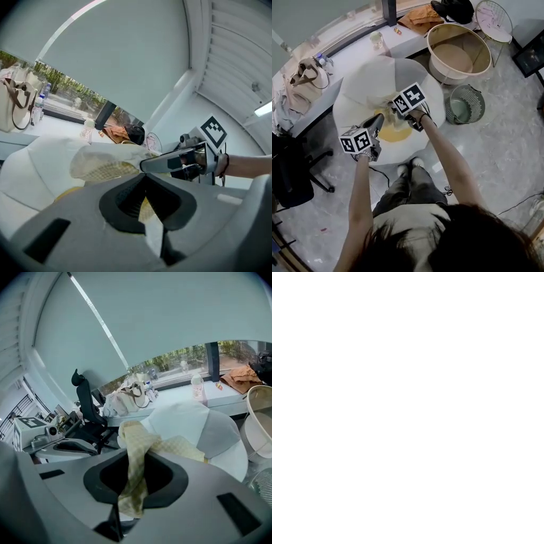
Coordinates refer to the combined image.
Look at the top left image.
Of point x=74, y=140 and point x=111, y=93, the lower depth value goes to point x=74, y=140.
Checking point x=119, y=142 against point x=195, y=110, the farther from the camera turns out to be point x=195, y=110.
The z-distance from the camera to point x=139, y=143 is one hundred forty-four centimetres.
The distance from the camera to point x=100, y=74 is fifty-seven centimetres.
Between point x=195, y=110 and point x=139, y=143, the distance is two hundred eighteen centimetres.
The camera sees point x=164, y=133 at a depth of two hundred fifty centimetres.
